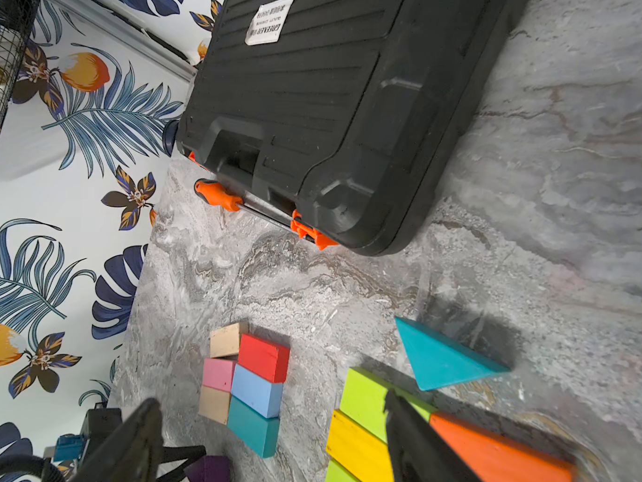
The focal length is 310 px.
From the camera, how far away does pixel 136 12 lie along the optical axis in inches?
22.43

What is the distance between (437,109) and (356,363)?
0.173 meters

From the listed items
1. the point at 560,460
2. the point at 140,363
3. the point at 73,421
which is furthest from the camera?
the point at 73,421

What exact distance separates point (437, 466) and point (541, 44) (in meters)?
0.243

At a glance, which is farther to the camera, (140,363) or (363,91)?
(140,363)

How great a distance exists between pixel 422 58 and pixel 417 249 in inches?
4.55

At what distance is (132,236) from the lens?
65.4 cm

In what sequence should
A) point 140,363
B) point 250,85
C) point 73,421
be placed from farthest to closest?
point 73,421 > point 140,363 > point 250,85

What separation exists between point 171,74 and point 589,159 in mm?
767

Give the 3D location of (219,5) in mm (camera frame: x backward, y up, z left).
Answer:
(-543, 399, 187)

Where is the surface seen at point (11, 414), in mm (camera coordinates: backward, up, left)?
(-520, -311, 589)

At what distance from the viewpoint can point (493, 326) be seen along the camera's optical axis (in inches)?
7.83

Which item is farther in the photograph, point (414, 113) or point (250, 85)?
point (250, 85)

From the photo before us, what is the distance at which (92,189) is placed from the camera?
1.949 ft

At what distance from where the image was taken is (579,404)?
0.559ft

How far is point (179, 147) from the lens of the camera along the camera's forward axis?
0.409m

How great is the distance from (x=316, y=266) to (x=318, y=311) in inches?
1.54

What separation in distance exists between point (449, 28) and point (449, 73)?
21mm

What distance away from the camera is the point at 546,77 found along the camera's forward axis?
212 millimetres

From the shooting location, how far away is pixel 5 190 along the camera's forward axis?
1.620ft

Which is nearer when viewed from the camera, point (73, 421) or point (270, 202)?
point (270, 202)

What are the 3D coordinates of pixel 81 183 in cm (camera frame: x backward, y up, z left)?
(-58.0, 10.9, 49.3)

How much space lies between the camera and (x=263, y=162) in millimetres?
255
